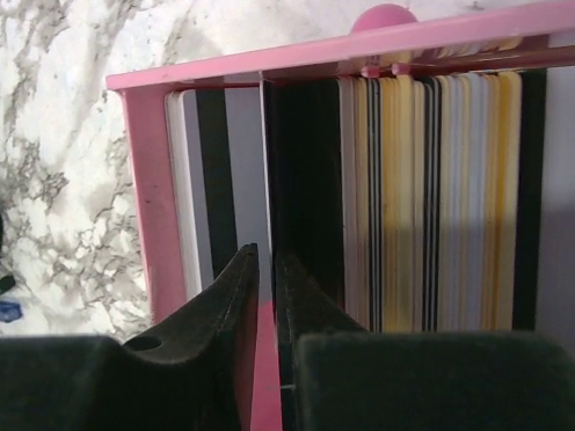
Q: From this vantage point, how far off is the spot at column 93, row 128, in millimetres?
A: That's 311 millimetres.
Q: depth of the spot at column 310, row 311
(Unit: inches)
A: It's about 4 inches away.
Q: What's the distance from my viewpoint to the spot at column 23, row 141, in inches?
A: Somewhere near 16 inches.
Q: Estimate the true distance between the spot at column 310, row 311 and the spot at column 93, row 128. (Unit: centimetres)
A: It comes to 27 centimetres.
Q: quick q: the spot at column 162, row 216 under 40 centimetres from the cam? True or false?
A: True
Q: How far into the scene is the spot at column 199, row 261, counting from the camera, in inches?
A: Roughly 6 inches from the viewpoint.
